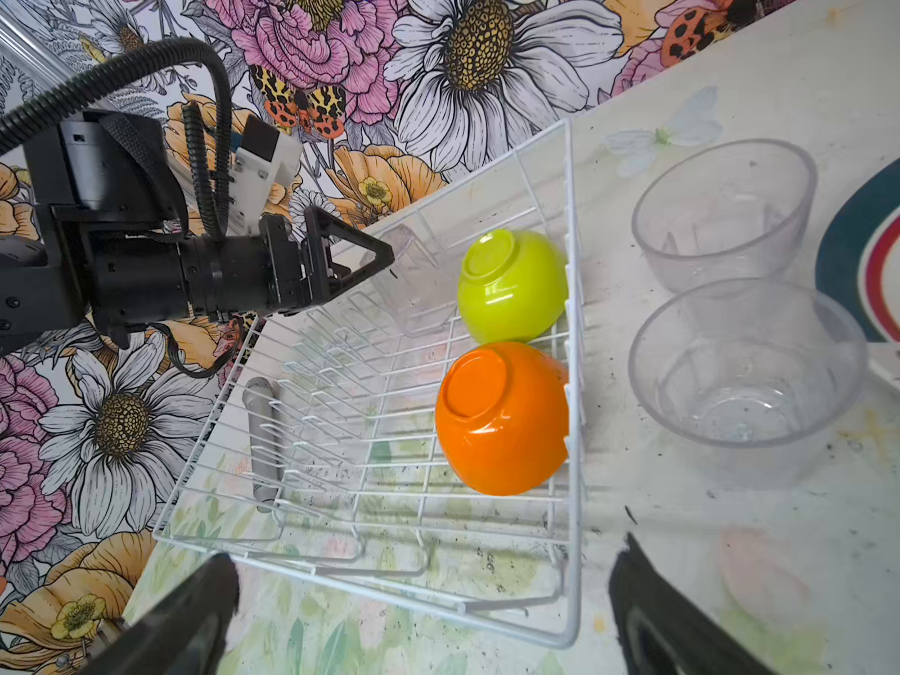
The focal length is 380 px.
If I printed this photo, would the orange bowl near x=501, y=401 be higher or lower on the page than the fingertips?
higher

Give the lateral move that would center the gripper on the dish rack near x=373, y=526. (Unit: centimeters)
left by 4.3 cm

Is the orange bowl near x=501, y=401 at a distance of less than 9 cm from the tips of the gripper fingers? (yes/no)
no

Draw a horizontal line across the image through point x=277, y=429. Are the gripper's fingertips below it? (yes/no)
yes

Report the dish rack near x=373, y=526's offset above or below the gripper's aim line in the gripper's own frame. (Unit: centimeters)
down by 21.5 cm

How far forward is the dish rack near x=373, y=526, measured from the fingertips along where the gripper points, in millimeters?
199 mm

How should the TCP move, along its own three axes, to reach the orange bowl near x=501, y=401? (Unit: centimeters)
right by 5.6 cm, down by 5.1 cm and forward by 15.1 cm

